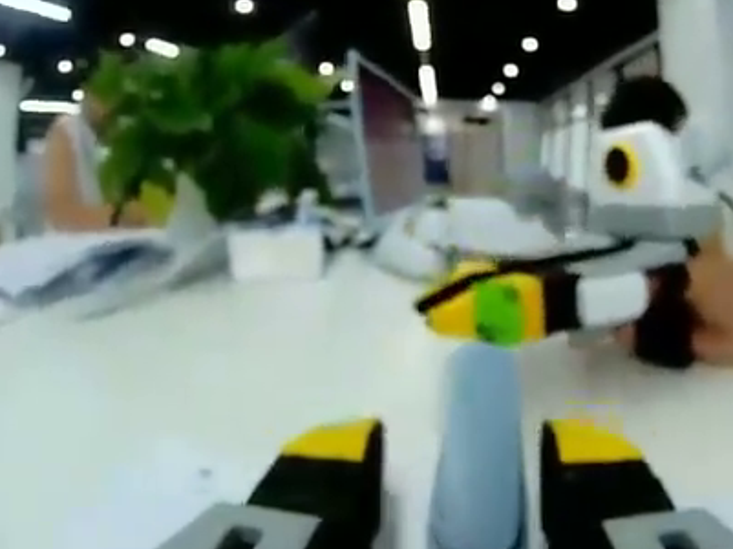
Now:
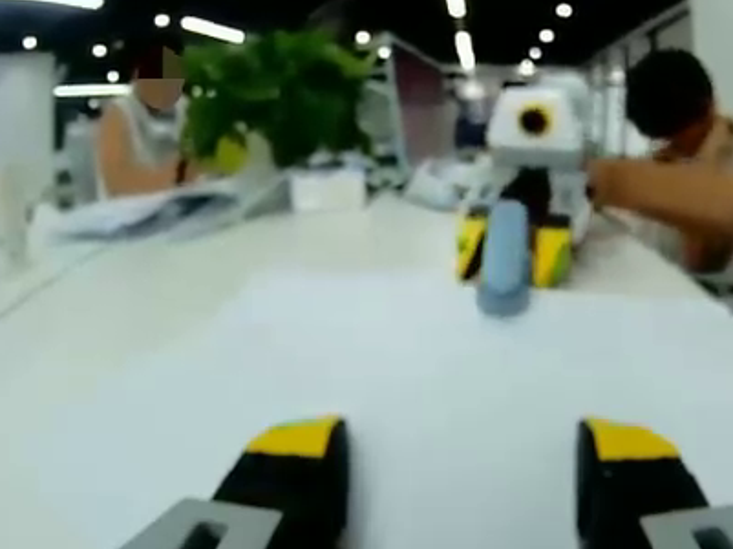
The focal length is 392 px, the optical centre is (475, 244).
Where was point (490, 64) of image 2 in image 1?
[453, 99]
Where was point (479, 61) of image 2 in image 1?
[442, 96]
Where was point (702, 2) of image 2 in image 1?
[674, 35]
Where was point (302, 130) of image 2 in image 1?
[242, 171]
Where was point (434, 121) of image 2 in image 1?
[401, 158]
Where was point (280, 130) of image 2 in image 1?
[214, 172]
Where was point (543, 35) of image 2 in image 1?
[507, 70]
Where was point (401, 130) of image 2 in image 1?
[366, 169]
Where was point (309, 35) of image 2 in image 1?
[256, 49]
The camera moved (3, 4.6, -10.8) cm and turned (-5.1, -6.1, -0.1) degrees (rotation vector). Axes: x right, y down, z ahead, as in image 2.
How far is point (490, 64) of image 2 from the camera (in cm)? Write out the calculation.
Match in image 1: (453, 99)
Lens distortion: too large to triangulate
Depth: about 643.2 cm
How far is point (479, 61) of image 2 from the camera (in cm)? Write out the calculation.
Match in image 1: (442, 96)
Lens distortion: too large to triangulate
Depth: about 644.9 cm
